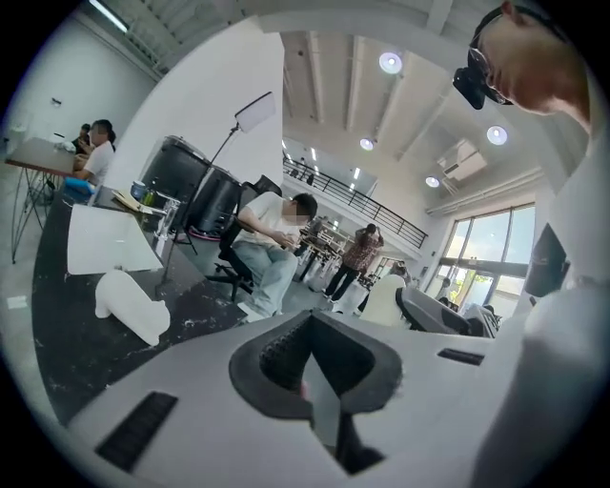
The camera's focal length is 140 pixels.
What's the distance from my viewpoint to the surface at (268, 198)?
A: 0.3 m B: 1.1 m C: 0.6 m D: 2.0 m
B: 1.1 m

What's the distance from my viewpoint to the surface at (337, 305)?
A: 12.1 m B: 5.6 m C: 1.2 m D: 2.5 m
D: 2.5 m

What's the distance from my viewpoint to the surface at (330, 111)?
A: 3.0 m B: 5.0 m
B: 5.0 m

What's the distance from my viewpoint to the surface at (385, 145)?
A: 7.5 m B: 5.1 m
B: 5.1 m

